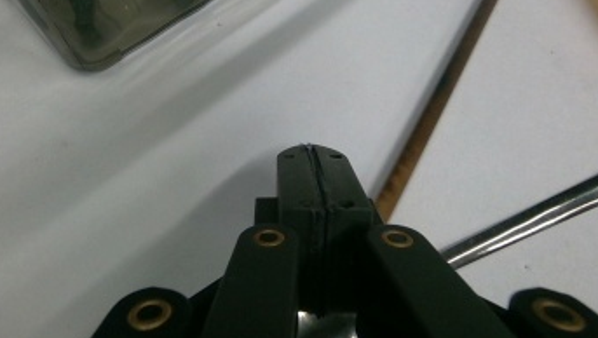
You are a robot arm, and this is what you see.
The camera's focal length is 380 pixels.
the metal spoon handle at (550, 208) to the spot at pixel (565, 239) dist (millimeters) = 10
the metal spoon handle at (550, 208) camera range (millimeters) = 126
nearer item, the spot at pixel (309, 74) vs the spot at pixel (60, 335) = spot at pixel (60, 335)
the spot at pixel (4, 128) z distance from camera (millimeters) = 105
depth at the spot at pixel (408, 274) (millimeters) = 63
